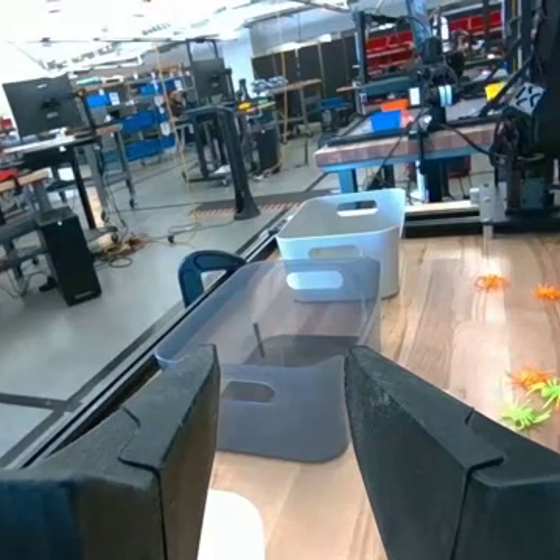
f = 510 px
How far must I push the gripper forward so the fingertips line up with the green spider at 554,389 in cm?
22.3 centimeters
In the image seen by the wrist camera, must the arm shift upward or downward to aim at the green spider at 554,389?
Down
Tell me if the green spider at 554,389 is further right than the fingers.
Yes
